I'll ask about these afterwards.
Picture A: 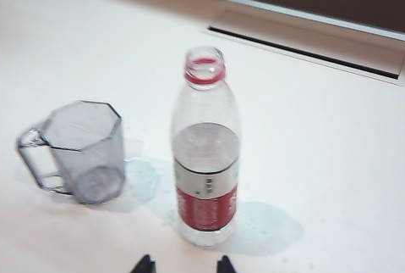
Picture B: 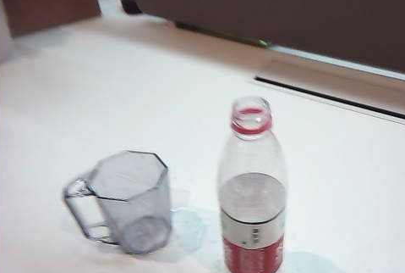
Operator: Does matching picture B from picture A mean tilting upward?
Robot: yes
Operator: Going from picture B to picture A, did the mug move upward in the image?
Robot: yes
